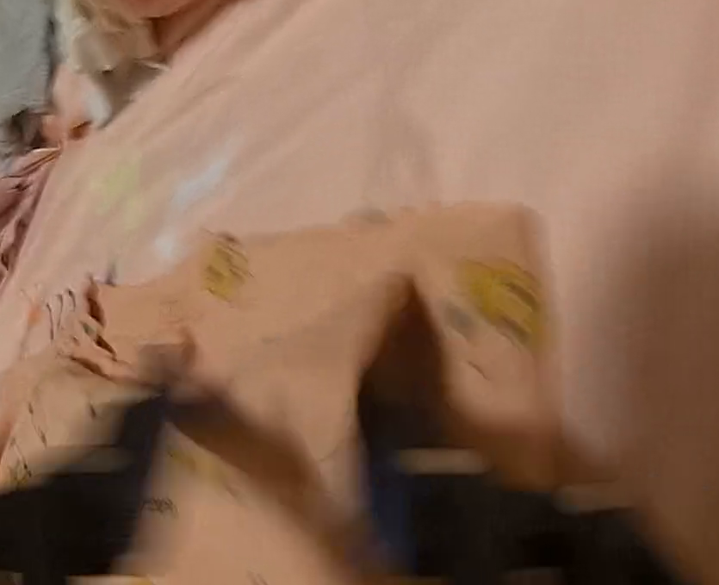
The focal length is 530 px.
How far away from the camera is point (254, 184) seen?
22.1 centimetres

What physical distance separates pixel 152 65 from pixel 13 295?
0.804 ft

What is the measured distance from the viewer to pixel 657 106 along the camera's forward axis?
11.6 cm

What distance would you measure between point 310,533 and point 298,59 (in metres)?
0.199

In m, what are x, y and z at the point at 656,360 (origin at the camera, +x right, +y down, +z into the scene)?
(0.067, 0.017, 0.105)

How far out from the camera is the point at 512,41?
14.9cm

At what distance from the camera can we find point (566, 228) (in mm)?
127

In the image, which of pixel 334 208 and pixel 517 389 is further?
pixel 334 208

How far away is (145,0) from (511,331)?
0.310 m

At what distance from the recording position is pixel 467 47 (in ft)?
0.527

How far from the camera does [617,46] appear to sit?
0.412ft

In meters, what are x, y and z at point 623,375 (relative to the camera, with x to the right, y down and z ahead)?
(0.061, 0.020, 0.109)

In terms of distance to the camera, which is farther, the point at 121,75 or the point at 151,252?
the point at 121,75

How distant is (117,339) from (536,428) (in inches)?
8.40

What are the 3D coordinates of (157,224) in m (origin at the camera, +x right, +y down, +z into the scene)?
(-0.110, -0.036, 0.272)

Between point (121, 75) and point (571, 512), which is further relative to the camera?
point (121, 75)

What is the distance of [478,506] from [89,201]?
36.2 centimetres

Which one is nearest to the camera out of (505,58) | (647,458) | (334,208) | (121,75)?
(647,458)

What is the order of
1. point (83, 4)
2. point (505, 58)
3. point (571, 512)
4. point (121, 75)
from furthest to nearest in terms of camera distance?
1. point (121, 75)
2. point (83, 4)
3. point (505, 58)
4. point (571, 512)

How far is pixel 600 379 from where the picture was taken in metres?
0.113

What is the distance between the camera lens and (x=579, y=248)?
12.4cm

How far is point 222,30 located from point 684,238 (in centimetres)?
26.8

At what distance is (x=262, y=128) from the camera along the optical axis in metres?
0.232
